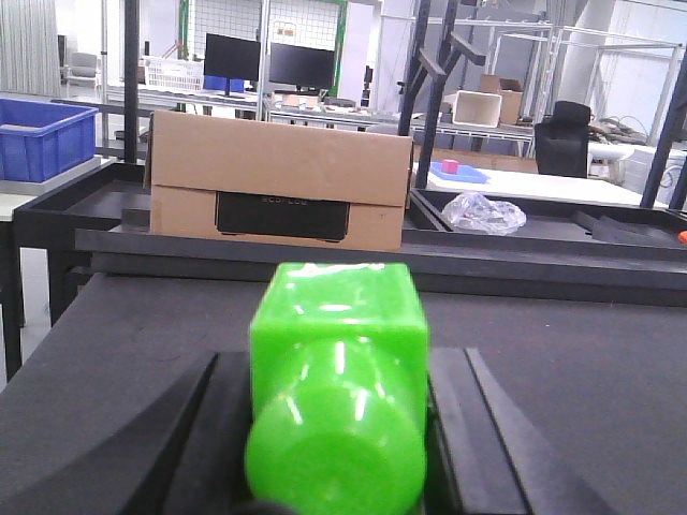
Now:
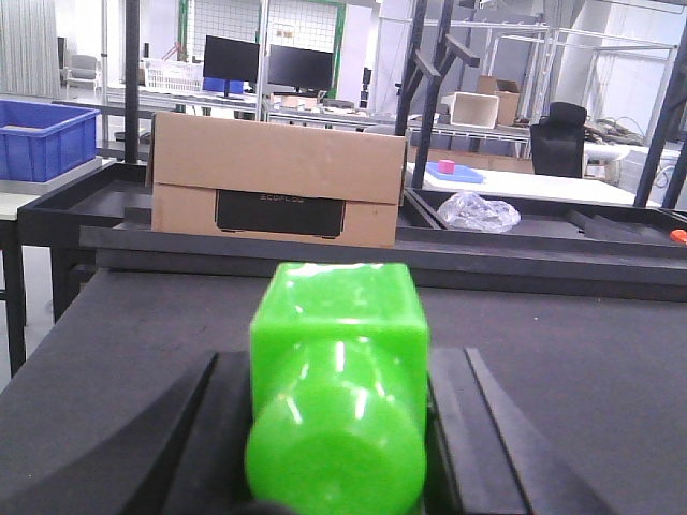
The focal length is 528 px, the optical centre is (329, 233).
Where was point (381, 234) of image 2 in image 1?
[387, 237]
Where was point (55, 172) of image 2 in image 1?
[52, 172]
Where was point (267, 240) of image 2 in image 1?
[269, 244]
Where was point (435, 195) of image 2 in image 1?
[439, 196]
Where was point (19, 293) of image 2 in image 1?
[17, 295]
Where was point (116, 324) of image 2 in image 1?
[112, 331]
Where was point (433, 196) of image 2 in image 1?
[437, 197]
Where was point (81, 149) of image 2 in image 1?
[79, 148]
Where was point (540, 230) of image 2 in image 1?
[547, 231]
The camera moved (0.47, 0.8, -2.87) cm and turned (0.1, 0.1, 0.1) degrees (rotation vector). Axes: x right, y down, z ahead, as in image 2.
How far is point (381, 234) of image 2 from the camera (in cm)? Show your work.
In image 1: (387, 237)
Lens distortion: small
Without the rotation = (387, 237) rotated by (-0.1, -0.1, -0.1) degrees = (386, 238)
Disparity in x = 386 - 381 = 5 px, too small to triangulate
Estimated depth ≈ 101.4 cm
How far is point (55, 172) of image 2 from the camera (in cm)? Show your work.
In image 1: (52, 172)
Lens distortion: small
Without the rotation = (52, 172) rotated by (-0.1, -0.1, -0.1) degrees = (51, 173)
Disparity in x = 51 - 55 = -4 px, too small to triangulate
Estimated depth ≈ 146.3 cm
